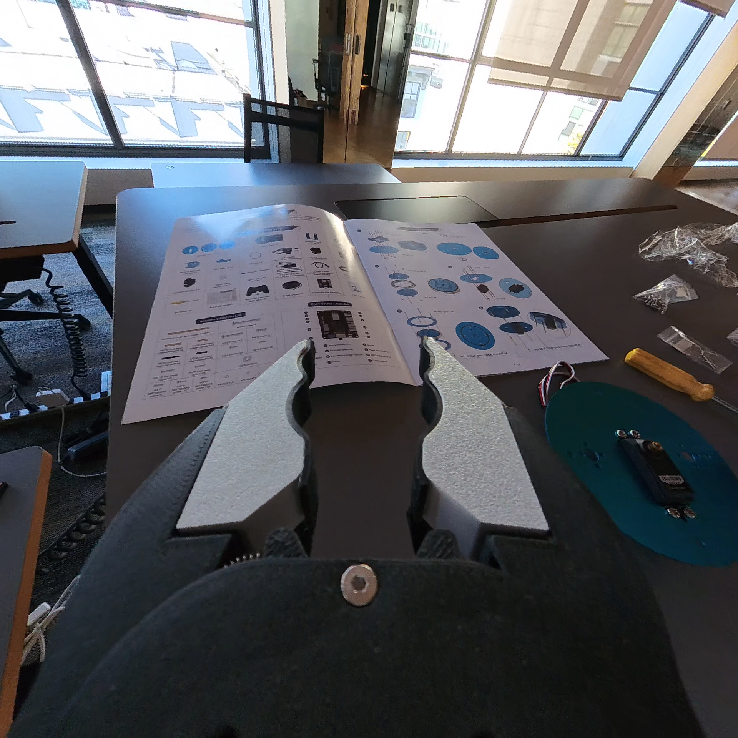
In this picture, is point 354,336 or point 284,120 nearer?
point 354,336

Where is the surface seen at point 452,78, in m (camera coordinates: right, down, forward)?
(0.865, -3.020, 3.220)

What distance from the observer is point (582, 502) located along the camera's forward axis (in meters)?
0.066

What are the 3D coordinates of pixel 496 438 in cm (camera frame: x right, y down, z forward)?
(3.4, 1.8, 8.2)

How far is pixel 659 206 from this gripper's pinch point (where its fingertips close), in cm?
90.3

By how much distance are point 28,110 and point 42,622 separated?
3258 mm

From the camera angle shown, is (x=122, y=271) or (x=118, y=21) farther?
(x=118, y=21)

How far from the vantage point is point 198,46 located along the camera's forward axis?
7.587 ft

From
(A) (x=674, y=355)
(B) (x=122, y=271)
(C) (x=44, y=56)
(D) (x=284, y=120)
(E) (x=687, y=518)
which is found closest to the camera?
(E) (x=687, y=518)

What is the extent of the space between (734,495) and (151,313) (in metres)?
0.429

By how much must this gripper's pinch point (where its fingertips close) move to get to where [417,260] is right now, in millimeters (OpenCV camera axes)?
(60, -119, 229)

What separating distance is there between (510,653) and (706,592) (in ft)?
0.789

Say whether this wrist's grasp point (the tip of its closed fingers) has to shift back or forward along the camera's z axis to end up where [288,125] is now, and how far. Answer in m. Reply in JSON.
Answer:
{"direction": "forward", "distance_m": 1.587}

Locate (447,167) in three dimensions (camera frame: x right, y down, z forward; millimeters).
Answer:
(900, -2312, 3544)

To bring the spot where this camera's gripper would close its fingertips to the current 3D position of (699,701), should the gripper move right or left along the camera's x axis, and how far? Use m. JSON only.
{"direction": "right", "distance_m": 0.158}

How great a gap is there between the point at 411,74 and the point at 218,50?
69.94 inches

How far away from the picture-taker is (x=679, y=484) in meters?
0.179

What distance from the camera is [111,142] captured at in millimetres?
2461

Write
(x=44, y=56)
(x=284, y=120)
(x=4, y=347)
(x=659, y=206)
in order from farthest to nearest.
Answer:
1. (x=44, y=56)
2. (x=284, y=120)
3. (x=4, y=347)
4. (x=659, y=206)

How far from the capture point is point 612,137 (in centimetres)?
470.4

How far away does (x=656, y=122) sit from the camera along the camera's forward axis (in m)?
4.633

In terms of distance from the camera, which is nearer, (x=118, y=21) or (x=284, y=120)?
(x=284, y=120)

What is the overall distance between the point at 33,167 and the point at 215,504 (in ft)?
6.593

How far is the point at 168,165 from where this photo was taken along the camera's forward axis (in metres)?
1.466

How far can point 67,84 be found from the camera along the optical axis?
217.1 centimetres

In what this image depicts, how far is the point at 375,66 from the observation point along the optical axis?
233.6 cm

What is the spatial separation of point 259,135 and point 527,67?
10.205 ft
